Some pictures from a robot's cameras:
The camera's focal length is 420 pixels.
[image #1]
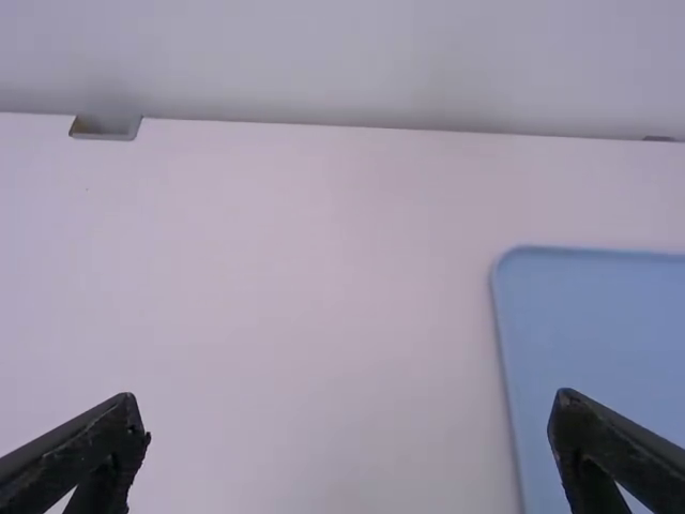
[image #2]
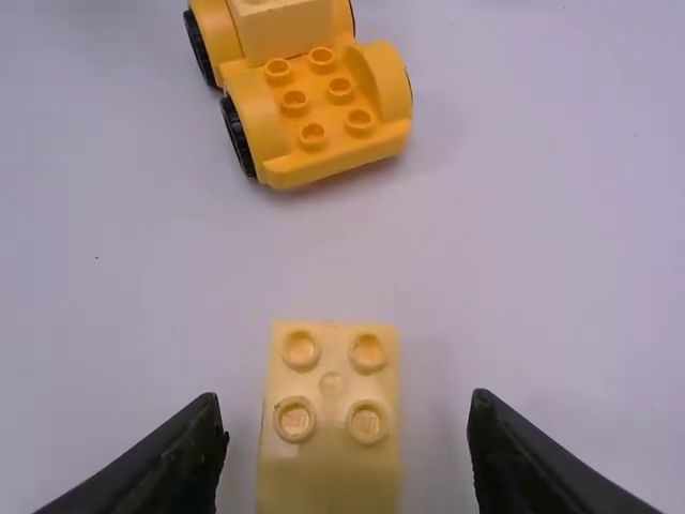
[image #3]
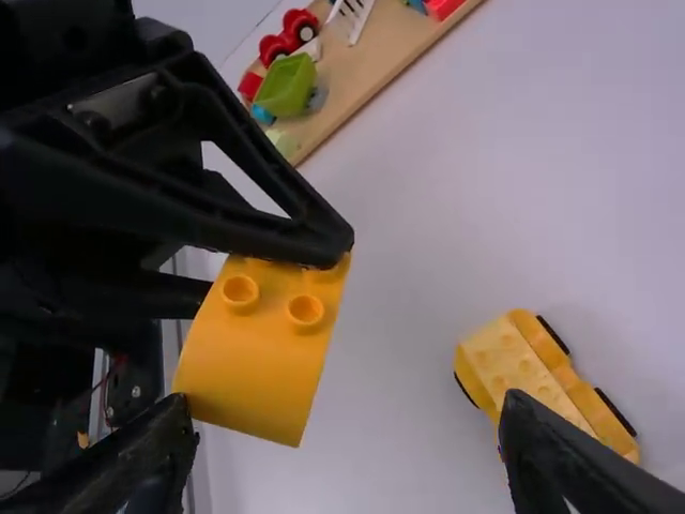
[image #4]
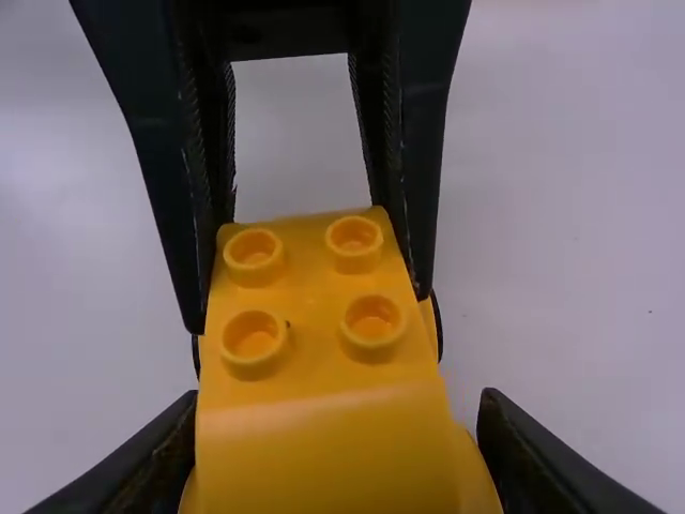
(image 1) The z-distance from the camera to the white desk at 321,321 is three hundred twenty-two millimetres.
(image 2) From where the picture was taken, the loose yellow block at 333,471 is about eighty-nine millimetres away.
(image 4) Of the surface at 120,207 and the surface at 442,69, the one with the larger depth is the surface at 120,207.
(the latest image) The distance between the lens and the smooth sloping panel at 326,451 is fifty-eight millimetres.
